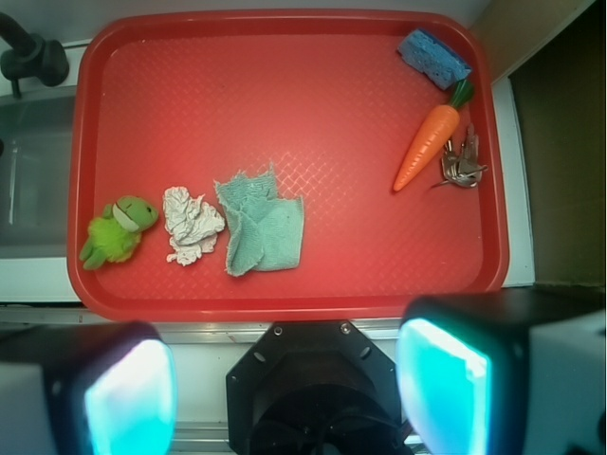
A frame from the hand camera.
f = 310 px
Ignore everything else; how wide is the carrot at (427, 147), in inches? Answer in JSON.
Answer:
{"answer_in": 1.1}
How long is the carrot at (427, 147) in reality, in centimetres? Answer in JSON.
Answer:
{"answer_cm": 12.4}
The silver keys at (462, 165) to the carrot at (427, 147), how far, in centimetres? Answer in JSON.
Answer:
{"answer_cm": 4.4}
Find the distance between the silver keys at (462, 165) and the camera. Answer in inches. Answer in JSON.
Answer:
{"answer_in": 11.7}
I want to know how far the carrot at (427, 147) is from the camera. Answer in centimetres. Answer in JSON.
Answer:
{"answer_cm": 28.7}
